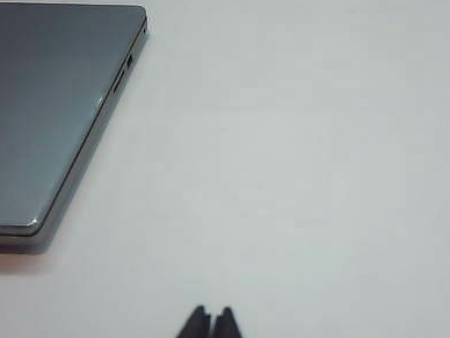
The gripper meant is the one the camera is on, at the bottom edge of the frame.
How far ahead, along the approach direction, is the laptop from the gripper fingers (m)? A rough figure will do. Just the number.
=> 0.22
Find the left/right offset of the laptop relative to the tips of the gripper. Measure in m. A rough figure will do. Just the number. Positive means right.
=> -0.16
